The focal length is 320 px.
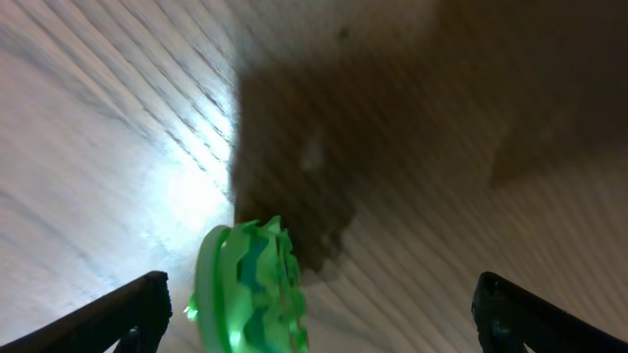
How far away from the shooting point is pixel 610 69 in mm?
101

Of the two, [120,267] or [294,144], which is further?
[120,267]

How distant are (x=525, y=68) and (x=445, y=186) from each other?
0.05m

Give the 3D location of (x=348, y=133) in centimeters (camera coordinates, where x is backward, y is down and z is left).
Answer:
(-11.2, -1.5, -1.1)

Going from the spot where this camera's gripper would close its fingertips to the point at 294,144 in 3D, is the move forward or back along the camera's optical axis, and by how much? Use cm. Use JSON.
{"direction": "forward", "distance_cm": 1.9}

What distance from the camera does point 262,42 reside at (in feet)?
0.33

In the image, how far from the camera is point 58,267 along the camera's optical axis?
5.63 inches

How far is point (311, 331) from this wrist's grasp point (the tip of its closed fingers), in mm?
72

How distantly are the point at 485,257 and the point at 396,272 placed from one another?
0.121 ft

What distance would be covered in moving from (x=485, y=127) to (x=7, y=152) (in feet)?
0.58

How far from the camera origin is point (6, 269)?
0.14 metres

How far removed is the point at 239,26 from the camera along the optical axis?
99 millimetres

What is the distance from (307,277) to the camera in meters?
0.14

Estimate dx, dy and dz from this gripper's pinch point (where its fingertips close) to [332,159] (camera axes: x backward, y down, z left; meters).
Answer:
(-0.021, -0.040, -0.007)

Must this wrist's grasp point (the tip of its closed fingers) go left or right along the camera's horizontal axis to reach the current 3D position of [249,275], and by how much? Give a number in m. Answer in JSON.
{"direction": "left", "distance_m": 0.018}

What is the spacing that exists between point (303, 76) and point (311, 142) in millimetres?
23

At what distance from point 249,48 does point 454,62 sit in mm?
66

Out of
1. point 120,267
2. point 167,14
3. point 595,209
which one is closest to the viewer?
point 167,14

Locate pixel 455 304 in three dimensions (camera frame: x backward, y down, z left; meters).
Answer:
(-0.144, 0.058, -0.063)

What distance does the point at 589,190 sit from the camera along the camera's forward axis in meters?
0.12

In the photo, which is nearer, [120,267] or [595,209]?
[595,209]

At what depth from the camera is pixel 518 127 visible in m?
0.11

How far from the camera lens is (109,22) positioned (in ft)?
0.33

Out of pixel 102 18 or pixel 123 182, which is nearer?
pixel 102 18

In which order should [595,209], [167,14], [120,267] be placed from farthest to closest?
[120,267], [595,209], [167,14]

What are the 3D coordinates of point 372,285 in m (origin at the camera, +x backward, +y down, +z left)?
(-0.141, 0.048, -0.025)
